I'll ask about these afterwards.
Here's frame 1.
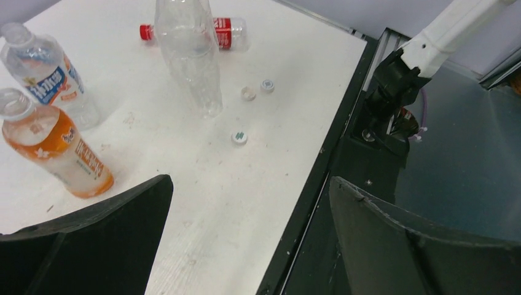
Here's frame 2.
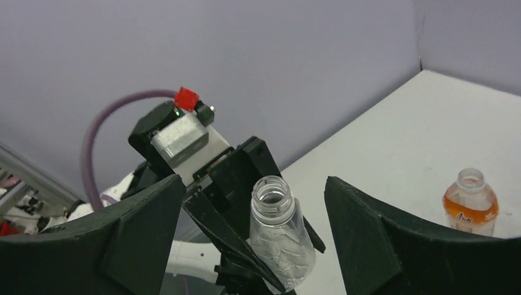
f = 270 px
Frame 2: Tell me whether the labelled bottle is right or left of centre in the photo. right
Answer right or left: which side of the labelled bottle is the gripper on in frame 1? right
